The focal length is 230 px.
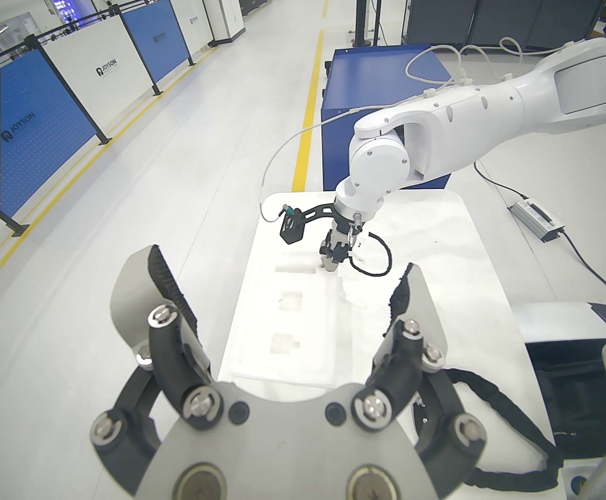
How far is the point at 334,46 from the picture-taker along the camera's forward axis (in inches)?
142.69

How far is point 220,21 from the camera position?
4.542 meters

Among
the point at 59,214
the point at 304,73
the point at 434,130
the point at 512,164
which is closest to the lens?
the point at 434,130

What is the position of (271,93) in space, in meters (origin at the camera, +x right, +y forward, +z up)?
(-0.232, 2.811, 2.039)

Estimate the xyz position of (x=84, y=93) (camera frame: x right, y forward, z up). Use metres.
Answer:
(-2.392, 2.403, 1.874)

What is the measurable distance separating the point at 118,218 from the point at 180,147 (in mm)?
1007

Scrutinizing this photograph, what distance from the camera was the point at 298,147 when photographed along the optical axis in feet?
6.603

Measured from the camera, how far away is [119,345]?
3.815 ft

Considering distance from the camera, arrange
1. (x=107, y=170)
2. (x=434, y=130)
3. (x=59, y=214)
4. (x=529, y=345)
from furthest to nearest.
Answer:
(x=107, y=170) > (x=59, y=214) > (x=529, y=345) > (x=434, y=130)

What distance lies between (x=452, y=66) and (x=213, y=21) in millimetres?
4927

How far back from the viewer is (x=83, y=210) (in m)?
1.925

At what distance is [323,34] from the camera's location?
422.7 centimetres

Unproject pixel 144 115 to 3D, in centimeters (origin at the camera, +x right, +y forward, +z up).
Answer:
(-206.1, 307.5, 196.6)

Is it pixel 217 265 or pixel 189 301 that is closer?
pixel 189 301

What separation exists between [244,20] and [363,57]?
7926 mm

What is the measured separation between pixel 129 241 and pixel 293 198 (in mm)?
1457

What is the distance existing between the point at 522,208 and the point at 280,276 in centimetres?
161.5

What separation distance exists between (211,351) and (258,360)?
782 millimetres

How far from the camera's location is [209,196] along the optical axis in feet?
5.799

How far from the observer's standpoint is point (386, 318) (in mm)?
477

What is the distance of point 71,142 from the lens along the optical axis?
7.604 ft

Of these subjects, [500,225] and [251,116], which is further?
[251,116]

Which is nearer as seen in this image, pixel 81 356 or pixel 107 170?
pixel 81 356
